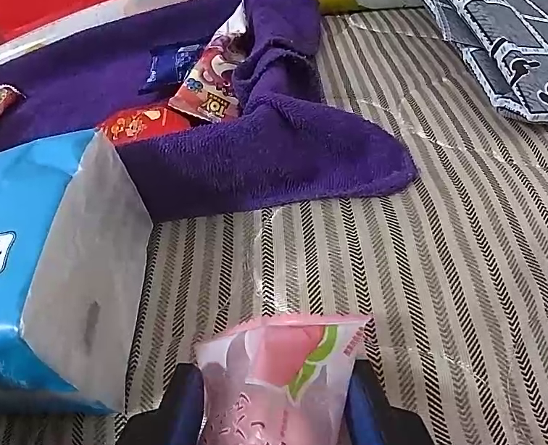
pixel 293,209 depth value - 17.8 centimetres
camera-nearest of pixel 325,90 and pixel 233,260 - pixel 233,260
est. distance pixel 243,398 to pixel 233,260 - 7.6 centimetres
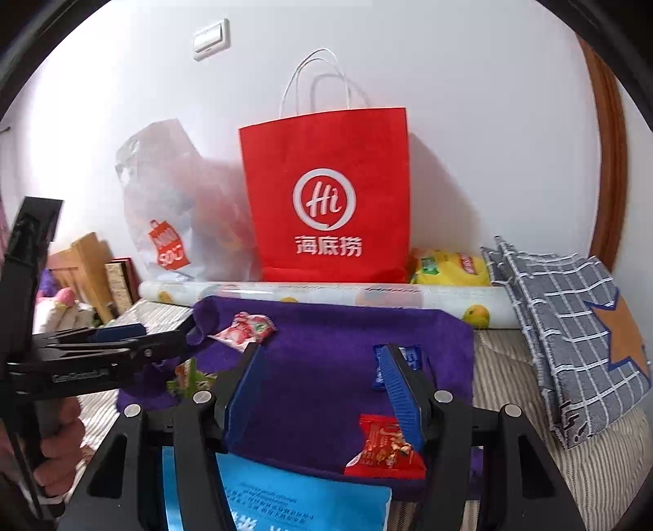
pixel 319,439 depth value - 18.4 centimetres
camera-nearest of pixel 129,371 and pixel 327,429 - pixel 129,371
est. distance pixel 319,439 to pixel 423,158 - 40.7 centimetres
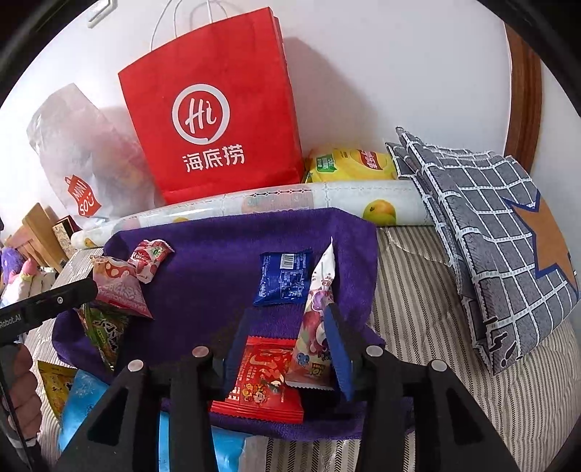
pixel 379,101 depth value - 27.8 centimetres
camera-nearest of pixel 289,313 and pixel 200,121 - pixel 289,313
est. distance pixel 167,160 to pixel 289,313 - 27.2 centimetres
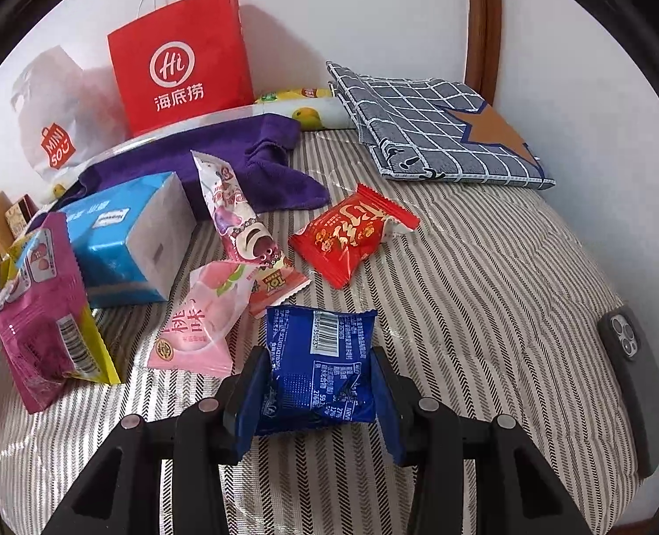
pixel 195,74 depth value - 31.0 centimetres
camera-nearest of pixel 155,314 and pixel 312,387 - pixel 312,387
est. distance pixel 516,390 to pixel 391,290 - 9.5 centimetres
